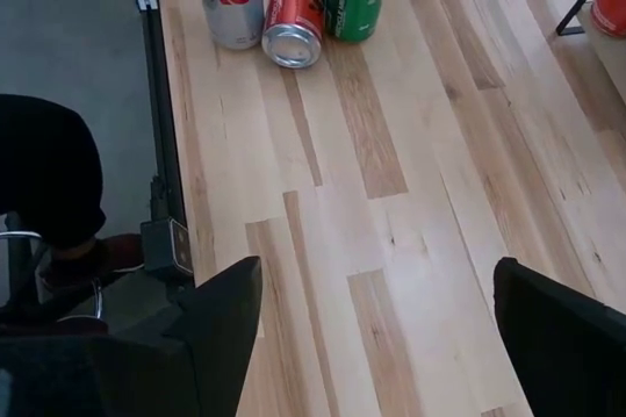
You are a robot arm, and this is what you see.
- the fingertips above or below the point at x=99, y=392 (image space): above
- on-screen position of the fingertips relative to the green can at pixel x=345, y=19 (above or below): below
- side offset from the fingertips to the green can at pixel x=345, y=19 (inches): 0.5 left
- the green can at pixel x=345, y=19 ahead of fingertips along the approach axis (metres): 0.389
